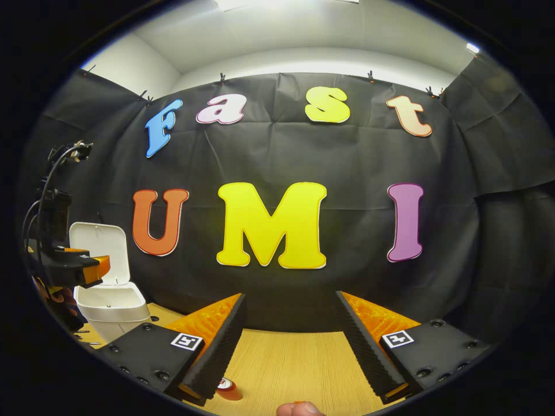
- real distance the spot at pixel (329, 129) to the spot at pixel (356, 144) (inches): 5.0
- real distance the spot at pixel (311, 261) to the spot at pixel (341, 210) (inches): 8.3
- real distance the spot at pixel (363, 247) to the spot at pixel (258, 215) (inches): 14.6
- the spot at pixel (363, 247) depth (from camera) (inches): 21.6
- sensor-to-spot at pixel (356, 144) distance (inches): 24.6
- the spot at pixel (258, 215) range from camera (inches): 23.8
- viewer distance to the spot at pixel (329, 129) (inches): 25.6
